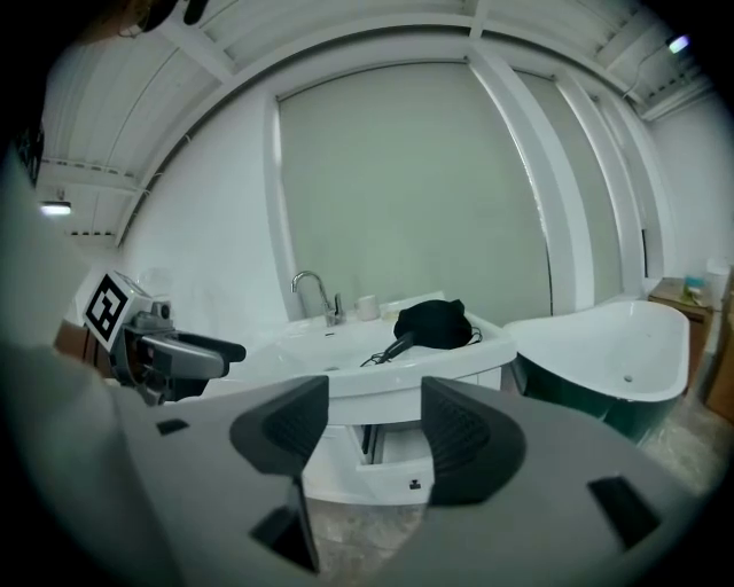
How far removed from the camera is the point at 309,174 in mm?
903

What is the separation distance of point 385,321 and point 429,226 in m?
0.544

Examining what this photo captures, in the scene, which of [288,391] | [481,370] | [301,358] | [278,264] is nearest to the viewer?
[288,391]

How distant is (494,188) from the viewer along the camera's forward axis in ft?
2.517

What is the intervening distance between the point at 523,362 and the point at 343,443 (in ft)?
1.727

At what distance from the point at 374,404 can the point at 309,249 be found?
865mm

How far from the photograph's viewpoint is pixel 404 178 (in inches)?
32.89

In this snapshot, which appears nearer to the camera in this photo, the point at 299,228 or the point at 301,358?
the point at 301,358

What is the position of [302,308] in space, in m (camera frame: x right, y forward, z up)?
(-0.403, 0.978, -0.106)

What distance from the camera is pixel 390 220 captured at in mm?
869

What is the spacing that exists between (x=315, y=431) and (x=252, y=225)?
3.507 feet

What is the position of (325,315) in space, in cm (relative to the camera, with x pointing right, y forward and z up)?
(-20.1, 74.7, -11.0)

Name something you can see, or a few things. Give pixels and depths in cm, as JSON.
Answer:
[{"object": "bag", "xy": [436, 323], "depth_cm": 39.2}]

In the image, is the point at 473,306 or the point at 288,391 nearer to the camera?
the point at 288,391

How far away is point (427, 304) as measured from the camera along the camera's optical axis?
46.7 cm

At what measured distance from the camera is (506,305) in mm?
821

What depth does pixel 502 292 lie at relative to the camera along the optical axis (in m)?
0.819

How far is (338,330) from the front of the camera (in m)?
0.712
